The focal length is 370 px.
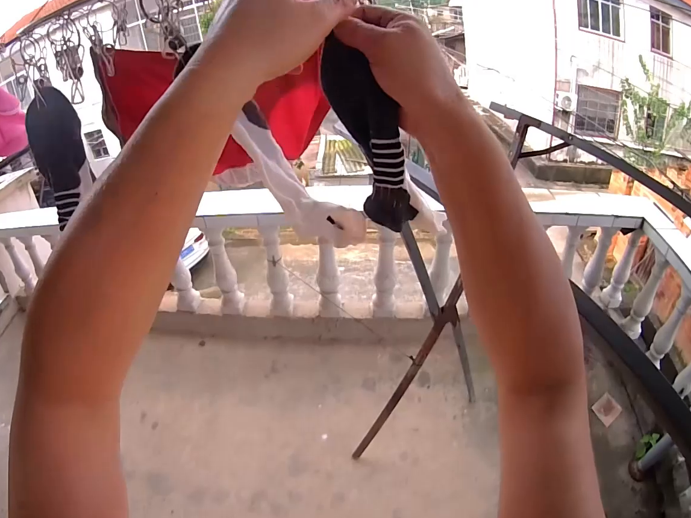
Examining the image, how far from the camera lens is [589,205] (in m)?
1.458

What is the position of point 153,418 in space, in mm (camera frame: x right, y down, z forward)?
(-861, 762, 1447)

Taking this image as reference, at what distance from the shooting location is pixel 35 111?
0.711 feet

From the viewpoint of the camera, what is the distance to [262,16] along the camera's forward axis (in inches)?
6.51

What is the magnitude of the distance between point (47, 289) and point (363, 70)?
251mm

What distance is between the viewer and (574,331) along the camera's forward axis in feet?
0.764

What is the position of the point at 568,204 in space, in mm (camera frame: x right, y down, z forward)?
(1028, -235, 1450)

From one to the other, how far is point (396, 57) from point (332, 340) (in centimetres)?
176.2

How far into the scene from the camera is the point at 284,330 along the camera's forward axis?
1.887 metres

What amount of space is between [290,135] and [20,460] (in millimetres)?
486

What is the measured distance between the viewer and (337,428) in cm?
150.8

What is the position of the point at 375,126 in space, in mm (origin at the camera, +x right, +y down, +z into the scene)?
(25, -99, 268)

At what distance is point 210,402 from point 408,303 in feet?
3.513

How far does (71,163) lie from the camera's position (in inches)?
9.25

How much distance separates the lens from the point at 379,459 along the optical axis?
1.385 meters

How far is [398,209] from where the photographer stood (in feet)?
1.048
